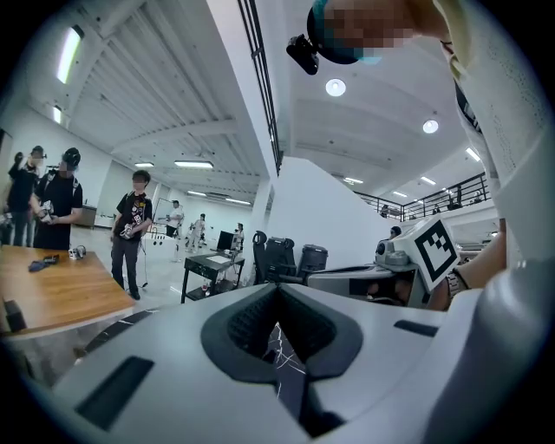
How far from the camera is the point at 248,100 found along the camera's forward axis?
1.17 meters

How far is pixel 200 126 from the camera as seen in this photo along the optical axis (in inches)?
69.76

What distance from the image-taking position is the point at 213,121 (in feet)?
5.47
